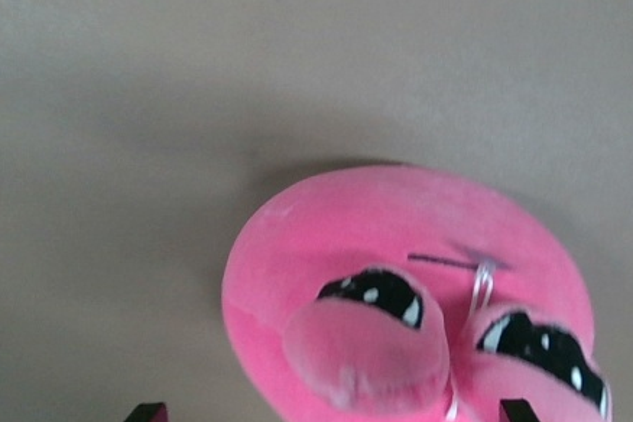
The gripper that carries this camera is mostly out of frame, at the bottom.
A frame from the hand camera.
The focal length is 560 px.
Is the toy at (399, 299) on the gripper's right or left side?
right

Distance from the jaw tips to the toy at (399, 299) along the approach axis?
2.1 centimetres

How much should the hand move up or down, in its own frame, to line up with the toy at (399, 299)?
2.8 centimetres up

